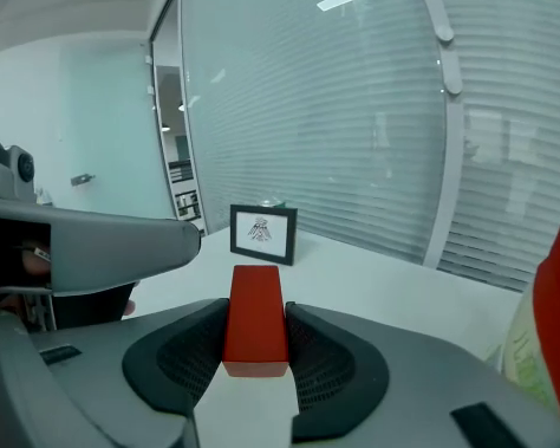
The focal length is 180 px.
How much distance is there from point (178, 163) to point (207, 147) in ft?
5.177

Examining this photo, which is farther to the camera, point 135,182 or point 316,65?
point 135,182

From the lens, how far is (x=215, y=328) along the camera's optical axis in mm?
87

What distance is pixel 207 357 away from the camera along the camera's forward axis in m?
0.078

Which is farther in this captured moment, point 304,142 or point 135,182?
point 135,182

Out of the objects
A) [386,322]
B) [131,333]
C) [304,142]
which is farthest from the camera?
[304,142]

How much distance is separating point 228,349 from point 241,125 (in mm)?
640

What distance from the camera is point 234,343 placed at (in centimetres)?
8.7

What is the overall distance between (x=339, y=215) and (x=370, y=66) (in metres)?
0.341

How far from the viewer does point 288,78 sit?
1.265 ft

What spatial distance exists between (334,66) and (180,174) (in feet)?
7.576

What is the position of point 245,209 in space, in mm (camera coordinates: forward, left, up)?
(357, 71, 29)

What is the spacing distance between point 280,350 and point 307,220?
1.455 ft

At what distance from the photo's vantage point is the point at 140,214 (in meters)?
1.407

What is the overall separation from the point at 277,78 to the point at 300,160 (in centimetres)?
24.4

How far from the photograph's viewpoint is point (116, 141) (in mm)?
1089

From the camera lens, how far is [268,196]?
59.4 cm

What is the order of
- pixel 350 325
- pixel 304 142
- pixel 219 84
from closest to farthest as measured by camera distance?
pixel 350 325
pixel 304 142
pixel 219 84

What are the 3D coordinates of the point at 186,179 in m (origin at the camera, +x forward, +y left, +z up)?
(2.172, 1.271, 0.604)

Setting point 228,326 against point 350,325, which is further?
point 228,326

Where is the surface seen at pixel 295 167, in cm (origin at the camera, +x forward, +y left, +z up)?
(48.1, -4.6, 15.7)

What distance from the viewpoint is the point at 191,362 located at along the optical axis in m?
0.065

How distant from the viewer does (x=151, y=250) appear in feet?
0.208
